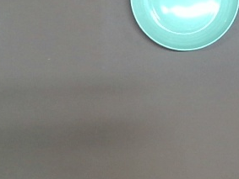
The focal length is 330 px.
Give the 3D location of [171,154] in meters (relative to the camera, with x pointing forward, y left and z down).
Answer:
(0.637, -0.101, 0.127)

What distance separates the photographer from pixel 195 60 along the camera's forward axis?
1.990 ft

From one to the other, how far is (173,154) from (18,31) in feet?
1.240

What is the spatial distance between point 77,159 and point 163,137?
172mm

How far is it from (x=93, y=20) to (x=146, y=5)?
102 mm

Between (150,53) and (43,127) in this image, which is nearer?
(150,53)

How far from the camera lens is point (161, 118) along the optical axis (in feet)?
2.063

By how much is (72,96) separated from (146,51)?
16.6 cm

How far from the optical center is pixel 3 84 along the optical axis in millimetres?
649

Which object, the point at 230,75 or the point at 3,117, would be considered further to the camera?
the point at 3,117

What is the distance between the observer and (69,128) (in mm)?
649

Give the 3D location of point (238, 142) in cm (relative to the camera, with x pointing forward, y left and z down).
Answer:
(62.1, -23.2, 10.4)

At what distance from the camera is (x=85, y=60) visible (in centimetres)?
62.7

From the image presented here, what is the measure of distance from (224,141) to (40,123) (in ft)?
1.175

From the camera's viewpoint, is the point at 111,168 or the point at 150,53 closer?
the point at 150,53

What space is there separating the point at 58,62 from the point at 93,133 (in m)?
0.153

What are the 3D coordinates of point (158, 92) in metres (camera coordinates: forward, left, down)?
(0.622, -0.075, 0.005)

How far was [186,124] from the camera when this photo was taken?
626mm

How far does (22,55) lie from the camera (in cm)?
63.7

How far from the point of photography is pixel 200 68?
608 mm

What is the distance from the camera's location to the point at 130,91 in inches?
24.68
